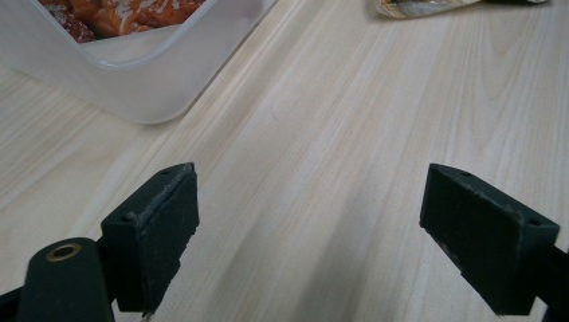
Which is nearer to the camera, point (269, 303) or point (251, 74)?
point (269, 303)

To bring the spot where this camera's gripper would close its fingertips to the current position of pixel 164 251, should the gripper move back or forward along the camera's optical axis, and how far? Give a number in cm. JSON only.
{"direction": "back", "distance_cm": 4.1}

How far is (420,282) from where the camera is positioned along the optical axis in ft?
0.411

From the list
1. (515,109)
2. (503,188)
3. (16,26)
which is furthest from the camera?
(515,109)

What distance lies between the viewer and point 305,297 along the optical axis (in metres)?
0.122

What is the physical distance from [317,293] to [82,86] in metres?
0.143

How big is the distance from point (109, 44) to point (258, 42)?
95mm

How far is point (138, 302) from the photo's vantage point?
6.5 cm

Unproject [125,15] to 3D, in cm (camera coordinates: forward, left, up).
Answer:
(17.4, 9.6, 8.8)

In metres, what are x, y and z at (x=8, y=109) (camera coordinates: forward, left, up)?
(0.163, 0.155, 0.029)

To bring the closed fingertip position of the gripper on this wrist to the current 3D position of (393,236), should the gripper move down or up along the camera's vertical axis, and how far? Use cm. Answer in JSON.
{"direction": "down", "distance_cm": 2.7}

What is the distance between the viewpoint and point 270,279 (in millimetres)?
125

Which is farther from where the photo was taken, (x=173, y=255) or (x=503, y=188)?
(x=503, y=188)

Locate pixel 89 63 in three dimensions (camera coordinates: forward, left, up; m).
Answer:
(0.107, 0.072, 0.036)

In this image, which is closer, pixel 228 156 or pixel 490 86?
pixel 228 156

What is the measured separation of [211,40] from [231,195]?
78 millimetres

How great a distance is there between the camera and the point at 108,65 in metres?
0.107

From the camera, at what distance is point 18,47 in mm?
130

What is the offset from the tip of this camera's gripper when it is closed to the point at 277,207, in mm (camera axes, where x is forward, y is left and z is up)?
(27, 13, -15)

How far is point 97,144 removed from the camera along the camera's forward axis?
0.154m

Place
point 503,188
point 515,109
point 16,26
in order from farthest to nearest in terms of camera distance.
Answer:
point 515,109 > point 503,188 > point 16,26

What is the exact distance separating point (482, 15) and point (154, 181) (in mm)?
250

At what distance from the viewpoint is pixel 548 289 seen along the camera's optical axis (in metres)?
0.063

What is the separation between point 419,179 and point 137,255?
0.133 metres

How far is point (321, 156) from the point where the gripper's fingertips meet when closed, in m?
0.042

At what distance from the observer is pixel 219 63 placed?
16.7 centimetres

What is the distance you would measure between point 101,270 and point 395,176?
13.2 cm
